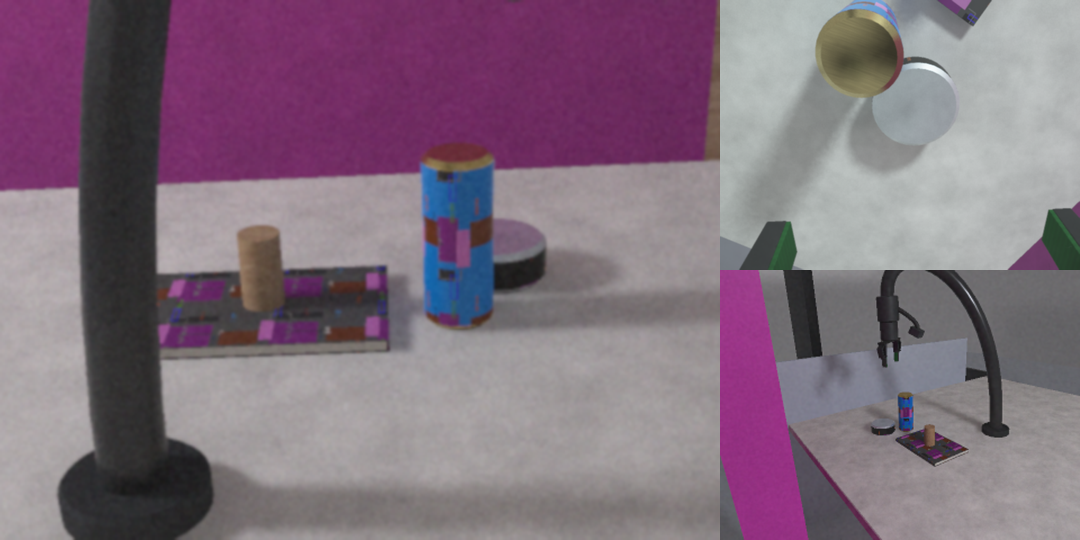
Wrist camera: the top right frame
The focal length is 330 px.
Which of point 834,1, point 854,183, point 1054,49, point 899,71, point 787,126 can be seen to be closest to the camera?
point 899,71

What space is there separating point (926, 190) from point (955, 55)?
165mm

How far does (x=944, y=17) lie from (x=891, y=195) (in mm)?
211

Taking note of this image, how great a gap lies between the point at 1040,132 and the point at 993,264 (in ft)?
0.676

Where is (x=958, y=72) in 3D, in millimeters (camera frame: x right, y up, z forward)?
(60, 64, 338)

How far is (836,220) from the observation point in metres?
0.415

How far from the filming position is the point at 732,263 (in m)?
0.603

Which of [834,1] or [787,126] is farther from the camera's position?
[787,126]

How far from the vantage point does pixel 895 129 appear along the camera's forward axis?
324 millimetres

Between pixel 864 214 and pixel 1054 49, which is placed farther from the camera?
pixel 864 214

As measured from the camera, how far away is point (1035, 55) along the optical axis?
1.094 ft

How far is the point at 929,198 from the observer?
40.5 cm

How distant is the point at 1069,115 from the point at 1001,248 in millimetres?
200

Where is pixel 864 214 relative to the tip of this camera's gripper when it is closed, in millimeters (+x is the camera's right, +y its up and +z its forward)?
(-52, -67, 298)

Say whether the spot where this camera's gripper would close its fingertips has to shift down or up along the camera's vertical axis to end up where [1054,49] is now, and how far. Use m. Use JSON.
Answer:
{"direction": "up", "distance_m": 0.120}

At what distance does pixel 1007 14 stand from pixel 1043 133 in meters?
0.140

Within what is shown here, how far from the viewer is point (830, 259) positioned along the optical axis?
443mm

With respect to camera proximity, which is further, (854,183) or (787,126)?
(854,183)

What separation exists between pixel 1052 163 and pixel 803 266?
0.347 metres

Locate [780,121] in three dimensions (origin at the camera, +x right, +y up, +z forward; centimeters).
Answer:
(-12.9, 1.4, 35.4)

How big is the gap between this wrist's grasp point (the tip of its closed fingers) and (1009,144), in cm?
28.9

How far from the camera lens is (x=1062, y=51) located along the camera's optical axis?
0.332 metres

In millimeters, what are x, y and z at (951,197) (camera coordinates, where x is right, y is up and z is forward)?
(64, -78, 406)

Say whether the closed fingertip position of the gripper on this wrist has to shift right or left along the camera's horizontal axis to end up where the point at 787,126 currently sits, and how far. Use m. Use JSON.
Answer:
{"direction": "left", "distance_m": 0.129}

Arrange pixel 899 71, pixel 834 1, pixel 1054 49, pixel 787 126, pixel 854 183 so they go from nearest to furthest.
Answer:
1. pixel 899 71
2. pixel 834 1
3. pixel 1054 49
4. pixel 787 126
5. pixel 854 183

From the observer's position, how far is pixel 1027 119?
36.4 cm

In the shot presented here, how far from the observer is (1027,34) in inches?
12.76
